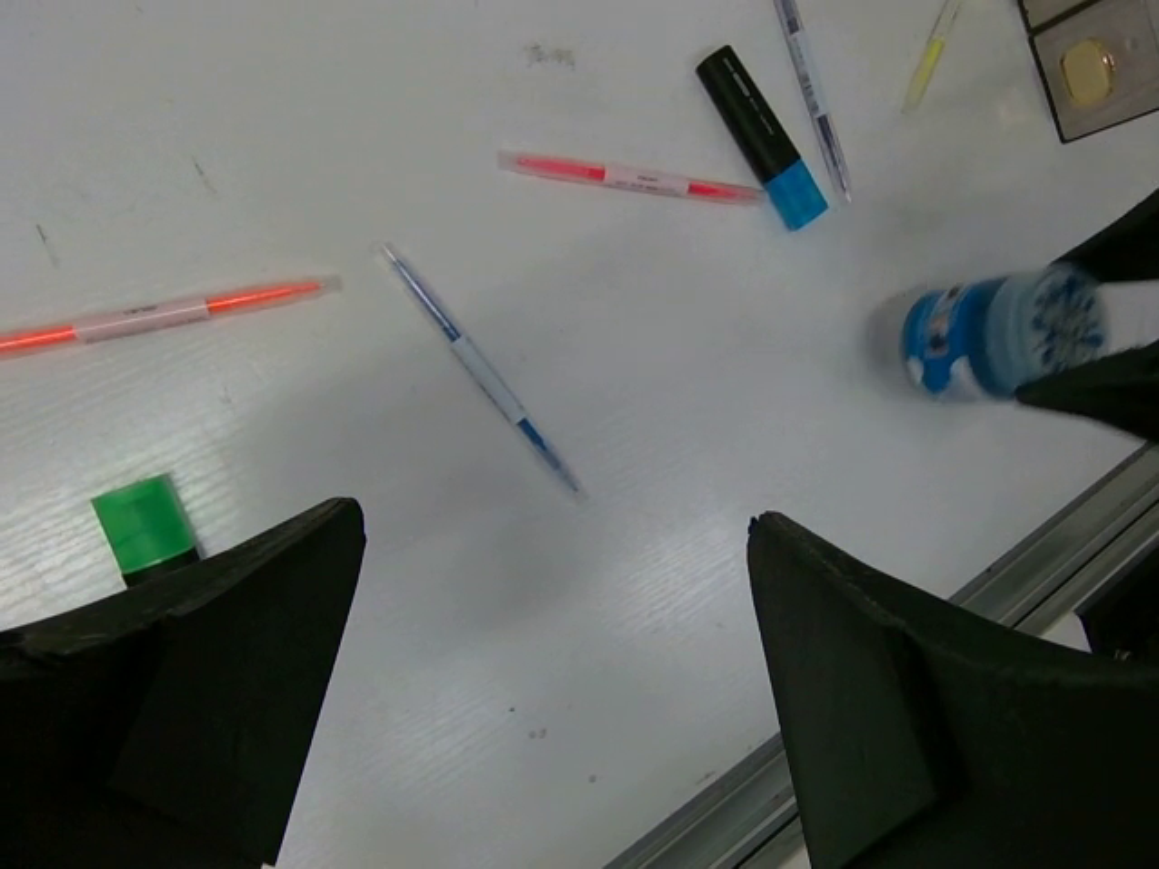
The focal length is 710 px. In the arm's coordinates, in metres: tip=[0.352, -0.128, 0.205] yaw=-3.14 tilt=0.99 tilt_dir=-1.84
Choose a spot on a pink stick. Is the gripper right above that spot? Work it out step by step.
Pink stick: at (632, 178)
Spot straight below the gripper: (411, 495)
Offset right in the picture ≈ 0.107 m
Offset up in the picture ≈ 0.164 m
Picture right, in the arm's axes = (cos(yaw), sin(yaw)) = (cos(-3.14), sin(-3.14)) = (-1.000, -0.002)
Picture up, in the arm's axes = (-sin(yaw), cos(yaw)) = (0.002, -1.000)
Move = offset right * picture right + offset up * picture up = 0.107 * (-1.000, -0.002) + 0.164 * (0.002, -1.000) = (-0.107, -0.164) m
New position = tip + move = (0.352, -0.128) + (-0.107, -0.164) = (0.245, -0.292) m
Length of the move = sqrt((-0.107)^2 + (-0.164)^2) = 0.196 m
Lined up (within 0.02 m)? 0.196 >= 0.02, so no
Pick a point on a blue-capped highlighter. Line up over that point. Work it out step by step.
Blue-capped highlighter: at (761, 113)
Spot straight below the gripper: (411, 495)
Offset right in the picture ≈ 0.178 m
Offset up in the picture ≈ 0.208 m
Picture right, in the arm's axes = (cos(yaw), sin(yaw)) = (cos(-3.14), sin(-3.14)) = (-1.000, -0.002)
Picture up, in the arm's axes = (-sin(yaw), cos(yaw)) = (0.002, -1.000)
Move = offset right * picture right + offset up * picture up = 0.178 * (-1.000, -0.002) + 0.208 * (0.002, -1.000) = (-0.178, -0.208) m
New position = tip + move = (0.352, -0.128) + (-0.178, -0.208) = (0.174, -0.336) m
Length of the move = sqrt((-0.178)^2 + (-0.208)^2) = 0.274 m
Lined up before the move (within 0.02 m)? 0.274 >= 0.02, so no
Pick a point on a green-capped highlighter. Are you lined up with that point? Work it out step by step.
Green-capped highlighter: at (143, 522)
Spot straight below the gripper: (411, 495)
Offset right in the picture ≈ -0.105 m
Offset up in the picture ≈ -0.010 m
Picture right, in the arm's axes = (cos(yaw), sin(yaw)) = (cos(-3.14), sin(-3.14)) = (-1.000, -0.002)
Picture up, in the arm's axes = (-sin(yaw), cos(yaw)) = (0.002, -1.000)
Move = offset right * picture right + offset up * picture up = -0.105 * (-1.000, -0.002) + (-0.010) * (0.002, -1.000) = (0.105, 0.010) m
New position = tip + move = (0.352, -0.128) + (0.105, 0.010) = (0.457, -0.118) m
Length of the move = sqrt(0.105^2 + 0.010^2) = 0.105 m
Lined up (within 0.02 m)? 0.105 >= 0.02, so no
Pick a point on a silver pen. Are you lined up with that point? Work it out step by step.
Silver pen: at (480, 372)
Spot straight below the gripper: (411, 495)
Offset right in the picture ≈ 0.030 m
Offset up in the picture ≈ 0.059 m
Picture right, in the arm's axes = (cos(yaw), sin(yaw)) = (cos(-3.14), sin(-3.14)) = (-1.000, -0.002)
Picture up, in the arm's axes = (-sin(yaw), cos(yaw)) = (0.002, -1.000)
Move = offset right * picture right + offset up * picture up = 0.030 * (-1.000, -0.002) + 0.059 * (0.002, -1.000) = (-0.030, -0.059) m
New position = tip + move = (0.352, -0.128) + (-0.030, -0.059) = (0.322, -0.187) m
Length of the move = sqrt((-0.030)^2 + (-0.059)^2) = 0.066 m
Lined up (within 0.02 m)? 0.066 >= 0.02, so no
